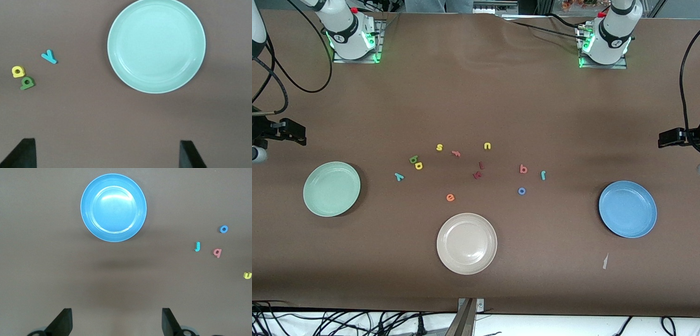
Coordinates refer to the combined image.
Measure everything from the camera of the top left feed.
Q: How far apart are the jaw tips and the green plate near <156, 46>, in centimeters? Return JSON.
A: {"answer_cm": 37}
